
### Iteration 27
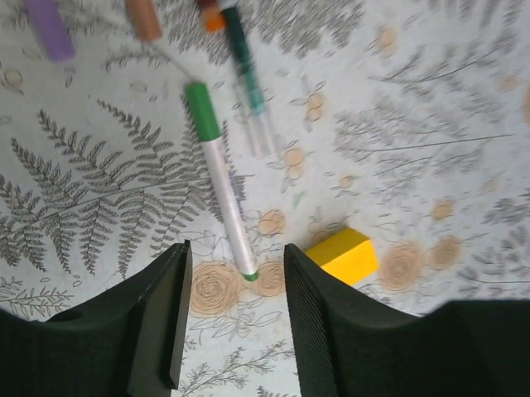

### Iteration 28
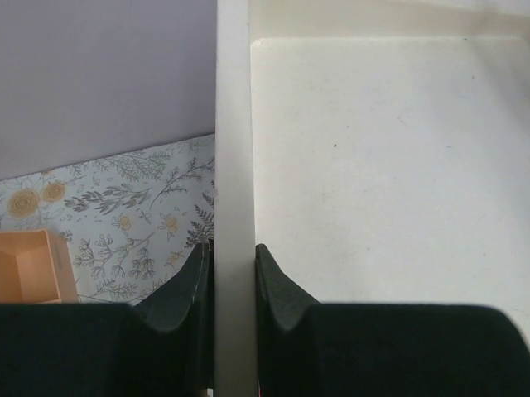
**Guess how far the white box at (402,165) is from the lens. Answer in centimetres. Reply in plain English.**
In camera coordinates, the white box at (402,165) has a depth of 17.6 cm.

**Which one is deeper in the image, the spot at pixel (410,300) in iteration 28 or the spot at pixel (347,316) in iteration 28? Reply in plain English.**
Of the spot at pixel (347,316) in iteration 28 and the spot at pixel (410,300) in iteration 28, the one with the larger depth is the spot at pixel (410,300) in iteration 28.

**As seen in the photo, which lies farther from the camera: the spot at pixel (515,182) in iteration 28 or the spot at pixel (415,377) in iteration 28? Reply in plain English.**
Between the spot at pixel (415,377) in iteration 28 and the spot at pixel (515,182) in iteration 28, the one that lies farther from the camera is the spot at pixel (515,182) in iteration 28.

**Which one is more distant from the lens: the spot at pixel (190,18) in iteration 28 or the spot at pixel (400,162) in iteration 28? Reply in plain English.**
Of the spot at pixel (190,18) in iteration 28 and the spot at pixel (400,162) in iteration 28, the more remote from the camera is the spot at pixel (190,18) in iteration 28.

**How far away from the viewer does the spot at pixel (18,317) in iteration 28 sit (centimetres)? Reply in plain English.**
Seen from the camera, the spot at pixel (18,317) in iteration 28 lies at a depth of 3.2 cm.

